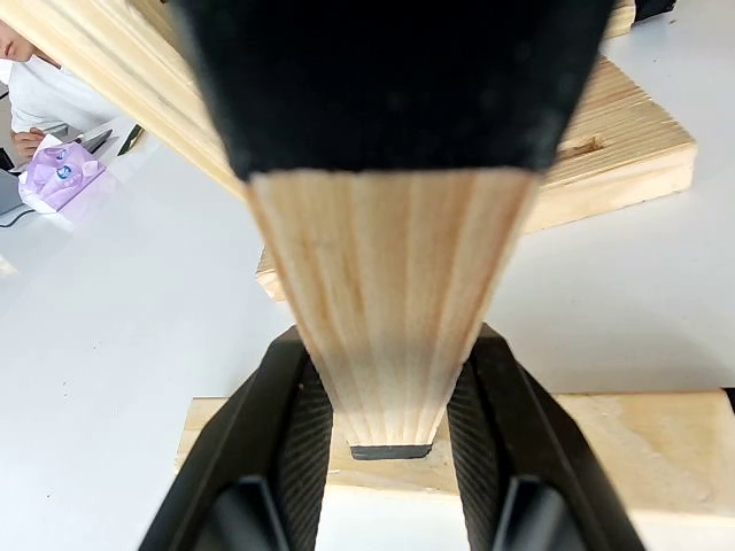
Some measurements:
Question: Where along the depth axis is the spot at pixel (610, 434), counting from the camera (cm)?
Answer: About 11.0 centimetres.

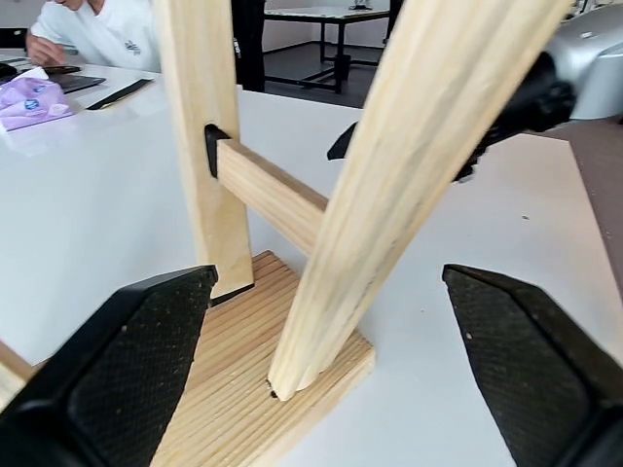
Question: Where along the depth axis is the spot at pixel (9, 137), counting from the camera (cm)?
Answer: About 53.8 centimetres.

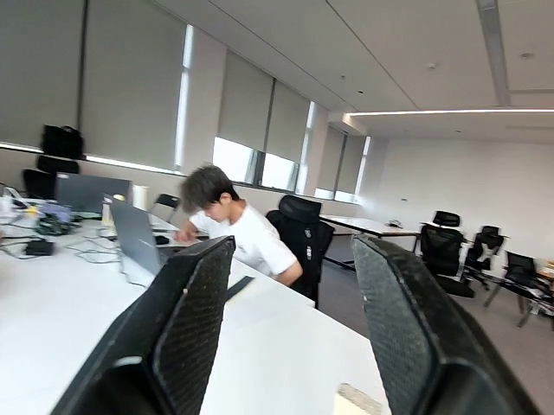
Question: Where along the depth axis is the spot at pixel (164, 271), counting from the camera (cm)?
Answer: About 7.1 centimetres.

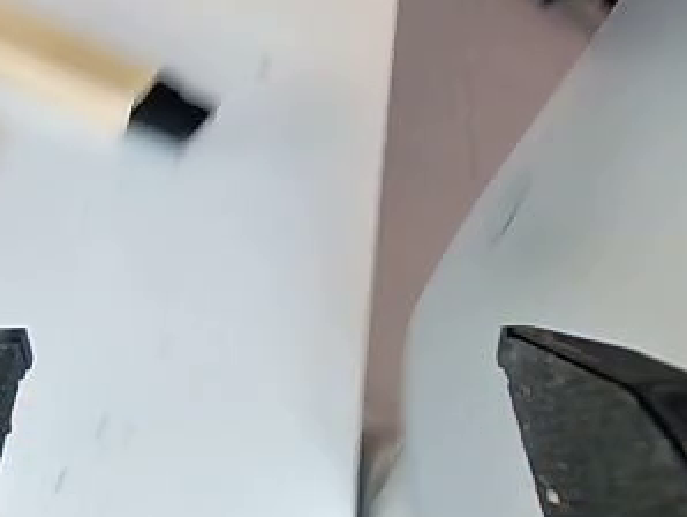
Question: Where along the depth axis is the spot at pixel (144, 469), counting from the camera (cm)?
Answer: About 18.8 centimetres.

